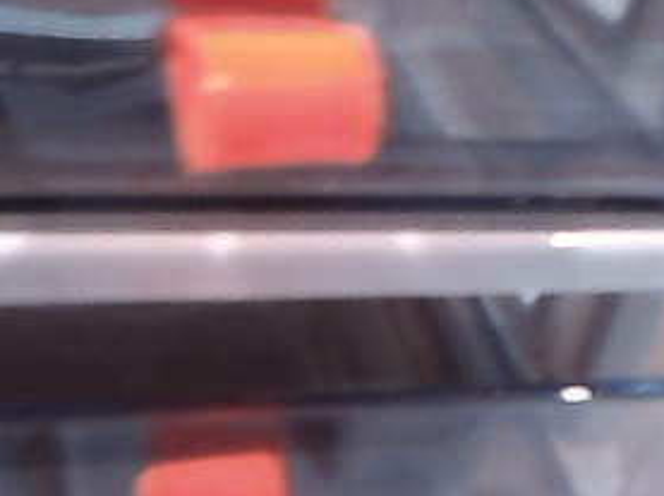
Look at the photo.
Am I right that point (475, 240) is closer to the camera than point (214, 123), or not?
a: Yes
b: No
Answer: b
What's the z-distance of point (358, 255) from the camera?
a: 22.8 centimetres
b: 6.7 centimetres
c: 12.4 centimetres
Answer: c
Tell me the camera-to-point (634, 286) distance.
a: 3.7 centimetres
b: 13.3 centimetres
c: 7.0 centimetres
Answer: b
